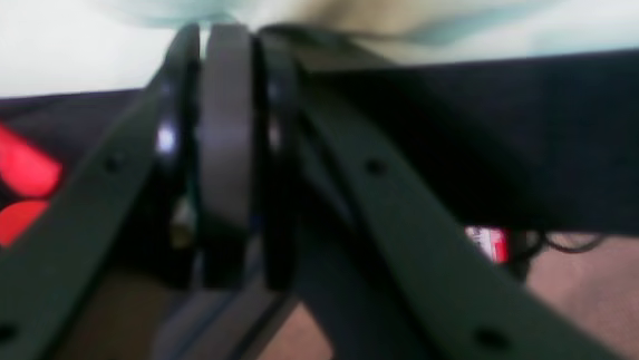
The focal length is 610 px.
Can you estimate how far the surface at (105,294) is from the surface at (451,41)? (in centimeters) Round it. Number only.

8

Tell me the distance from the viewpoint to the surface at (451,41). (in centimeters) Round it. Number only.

12

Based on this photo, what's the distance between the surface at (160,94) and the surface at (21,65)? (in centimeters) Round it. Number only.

11

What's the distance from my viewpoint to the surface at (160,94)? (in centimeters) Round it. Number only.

9

